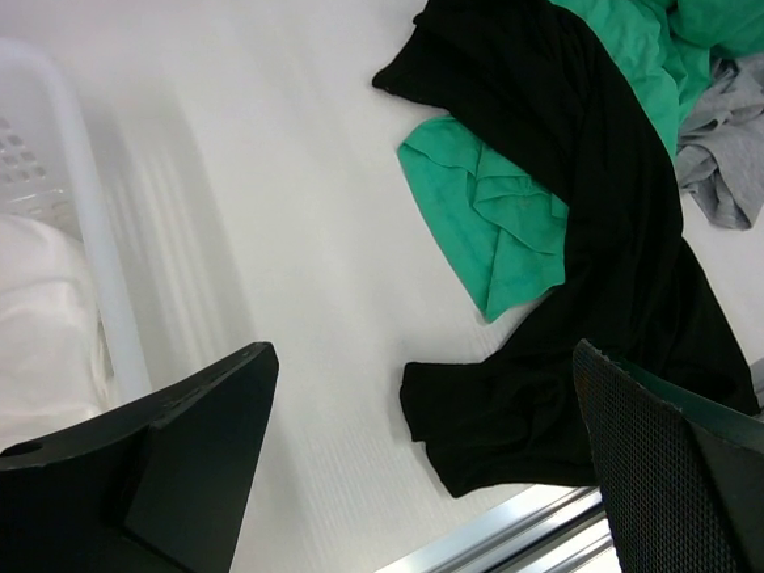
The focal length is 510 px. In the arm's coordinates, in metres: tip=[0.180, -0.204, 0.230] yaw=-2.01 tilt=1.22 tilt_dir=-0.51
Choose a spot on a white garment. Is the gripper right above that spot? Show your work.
White garment: at (47, 345)
Going straight down, the gripper lands at: (367, 419)
Error right in the picture ≈ -0.182 m
Error up in the picture ≈ 0.032 m
Picture right, in the arm's axes = (cos(yaw), sin(yaw)) = (cos(-2.01), sin(-2.01)) = (-0.425, -0.905)
Picture up, in the arm's axes = (-sin(yaw), cos(yaw)) = (0.905, -0.425)
Move = error right × picture right + error up × picture up = -0.182 × (-0.425, -0.905) + 0.032 × (0.905, -0.425) = (0.106, 0.151) m
New position = tip + move = (0.180, -0.204) + (0.106, 0.151) = (0.286, -0.053) m
Length of the move = √(0.106² + 0.151²) = 0.184 m
Lined up (within 0.02 m)? 0.184 ≥ 0.02, so no
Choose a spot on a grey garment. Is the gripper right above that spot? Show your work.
Grey garment: at (743, 139)
Going straight down, the gripper lands at: (367, 419)
Error right in the picture ≈ 0.303 m
Error up in the picture ≈ 0.227 m
Picture right, in the arm's axes = (cos(yaw), sin(yaw)) = (cos(-2.01), sin(-2.01)) = (-0.425, -0.905)
Picture up, in the arm's axes = (-sin(yaw), cos(yaw)) = (0.905, -0.425)
Move = error right × picture right + error up × picture up = 0.303 × (-0.425, -0.905) + 0.227 × (0.905, -0.425) = (0.077, -0.371) m
New position = tip + move = (0.180, -0.204) + (0.077, -0.371) = (0.257, -0.575) m
Length of the move = √(0.077² + (-0.371)²) = 0.379 m
Lined up (within 0.02 m)? 0.379 ≥ 0.02, so no
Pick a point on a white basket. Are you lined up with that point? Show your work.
White basket: at (45, 178)
Going straight down, the gripper lands at: (367, 419)
Error right in the picture ≈ -0.229 m
Error up in the picture ≈ 0.155 m
Picture right, in the arm's axes = (cos(yaw), sin(yaw)) = (cos(-2.01), sin(-2.01)) = (-0.425, -0.905)
Picture up, in the arm's axes = (-sin(yaw), cos(yaw)) = (0.905, -0.425)
Move = error right × picture right + error up × picture up = -0.229 × (-0.425, -0.905) + 0.155 × (0.905, -0.425) = (0.238, 0.141) m
New position = tip + move = (0.180, -0.204) + (0.238, 0.141) = (0.418, -0.063) m
Length of the move = √(0.238² + 0.141²) = 0.277 m
Lined up (within 0.02 m)? 0.277 ≥ 0.02, so no
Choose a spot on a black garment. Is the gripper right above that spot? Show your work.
Black garment: at (498, 57)
Going straight down, the gripper lands at: (367, 419)
Error right in the picture ≈ 0.088 m
Error up in the picture ≈ 0.268 m
Picture right, in the arm's axes = (cos(yaw), sin(yaw)) = (cos(-2.01), sin(-2.01)) = (-0.425, -0.905)
Picture up, in the arm's axes = (-sin(yaw), cos(yaw)) = (0.905, -0.425)
Move = error right × picture right + error up × picture up = 0.088 × (-0.425, -0.905) + 0.268 × (0.905, -0.425) = (0.205, -0.194) m
New position = tip + move = (0.180, -0.204) + (0.205, -0.194) = (0.385, -0.398) m
Length of the move = √(0.205² + (-0.194)²) = 0.282 m
Lined up (within 0.02 m)? 0.282 ≥ 0.02, so no
